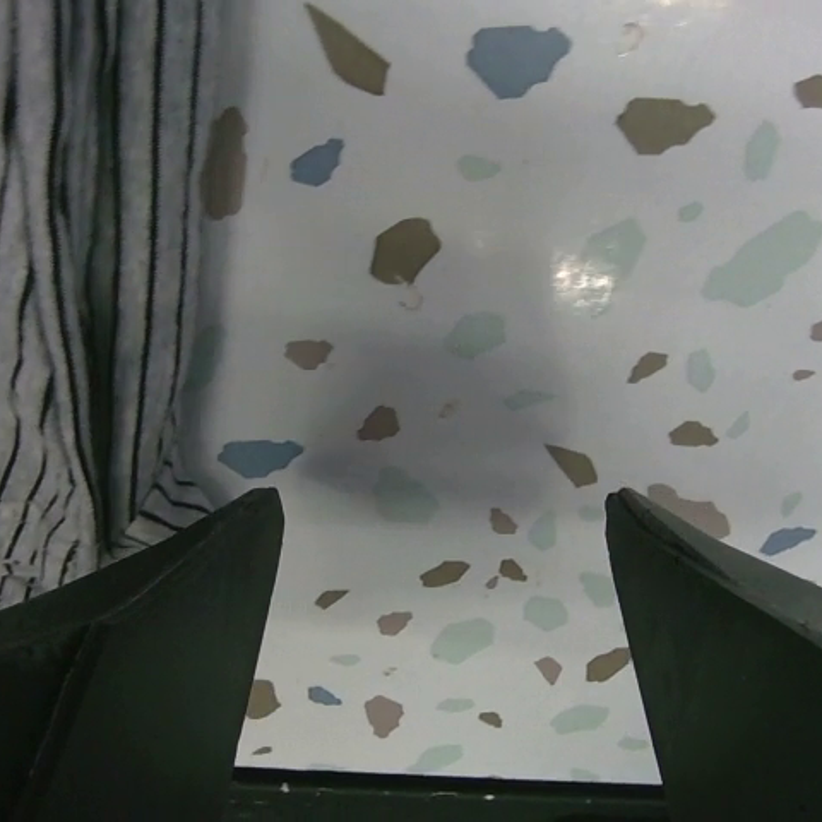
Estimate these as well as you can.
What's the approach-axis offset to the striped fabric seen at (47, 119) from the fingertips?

~1.0 in.

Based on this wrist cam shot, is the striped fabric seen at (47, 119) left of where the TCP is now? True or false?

True.

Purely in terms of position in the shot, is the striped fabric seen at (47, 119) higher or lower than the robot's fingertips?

Higher.

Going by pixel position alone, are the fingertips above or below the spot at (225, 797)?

Above.

